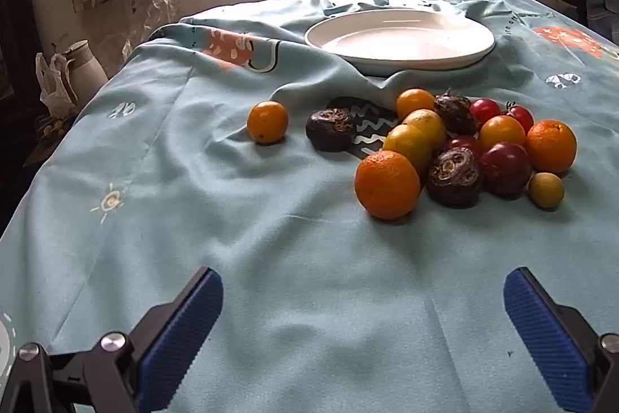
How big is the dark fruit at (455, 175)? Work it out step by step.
True size ≈ 4.2 cm
Endpoints: (448, 206), (462, 148)
Size in the image = √((462 − 448)² + (206 − 148)²) = 60 px
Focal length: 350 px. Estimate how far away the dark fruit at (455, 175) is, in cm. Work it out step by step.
Depth = focal length × true size / size in the image = 350 × 4.2 / 60 = 24.5 cm
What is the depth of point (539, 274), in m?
0.184
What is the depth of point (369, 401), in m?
0.134
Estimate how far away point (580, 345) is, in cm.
6.3
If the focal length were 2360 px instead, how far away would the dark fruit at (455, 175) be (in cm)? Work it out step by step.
Depth = focal length × true size / size in the image = 2360 × 4.2 / 60 = 165.2 cm
